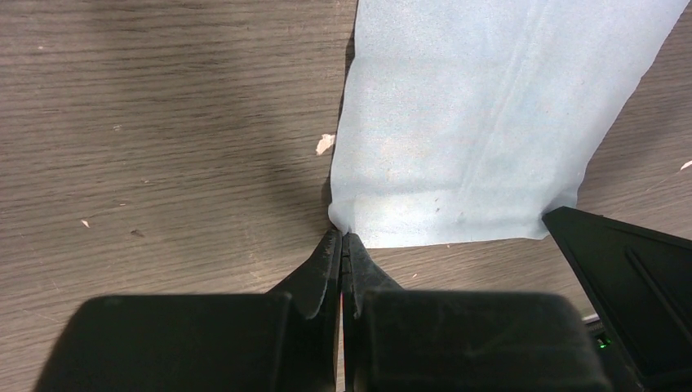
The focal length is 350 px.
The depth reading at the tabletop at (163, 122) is 10 cm.
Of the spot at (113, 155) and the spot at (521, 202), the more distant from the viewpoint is the spot at (521, 202).
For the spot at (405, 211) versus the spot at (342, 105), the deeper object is the spot at (405, 211).
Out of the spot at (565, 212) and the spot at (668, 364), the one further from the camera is the spot at (565, 212).
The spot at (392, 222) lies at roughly 16 cm from the camera.
